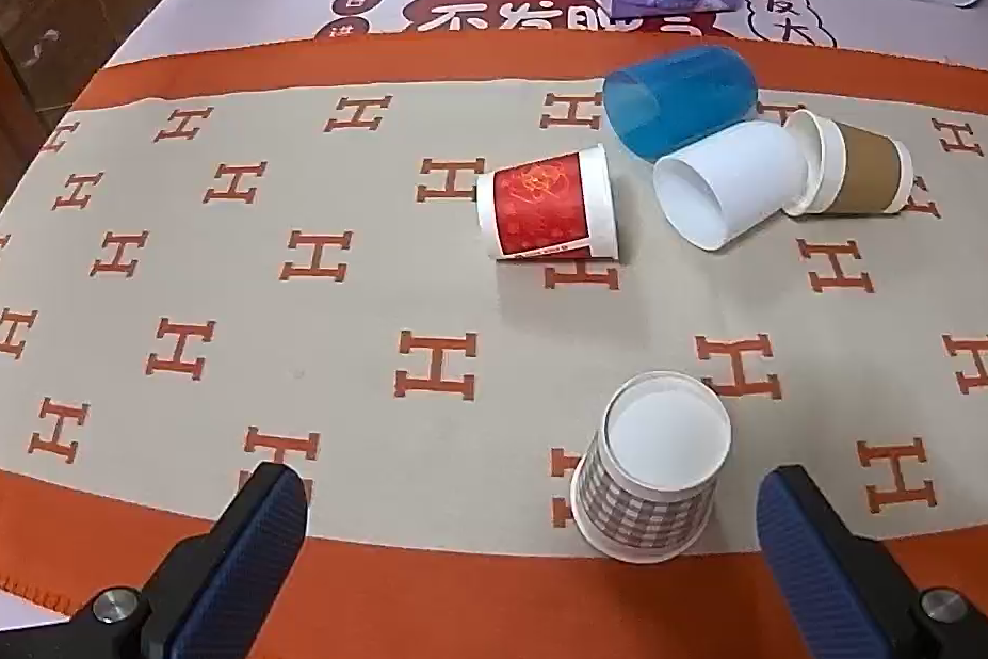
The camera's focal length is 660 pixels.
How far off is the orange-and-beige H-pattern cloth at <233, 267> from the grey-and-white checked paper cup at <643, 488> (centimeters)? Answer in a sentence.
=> From the grey-and-white checked paper cup at <643, 488> to the orange-and-beige H-pattern cloth at <233, 267> it is 33.2cm.
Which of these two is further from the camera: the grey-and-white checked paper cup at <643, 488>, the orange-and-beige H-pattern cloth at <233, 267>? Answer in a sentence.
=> In terms of distance to the camera, between the grey-and-white checked paper cup at <643, 488> and the orange-and-beige H-pattern cloth at <233, 267> the larger belongs to the orange-and-beige H-pattern cloth.
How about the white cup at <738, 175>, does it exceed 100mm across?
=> Nope
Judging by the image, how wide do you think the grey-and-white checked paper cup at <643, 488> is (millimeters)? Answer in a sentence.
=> A grasp on the grey-and-white checked paper cup at <643, 488> requires a jaw opening of about 55mm.
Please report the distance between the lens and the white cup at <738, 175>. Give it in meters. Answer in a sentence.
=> Along the camera's viewing axis, the white cup at <738, 175> is 0.401m out.
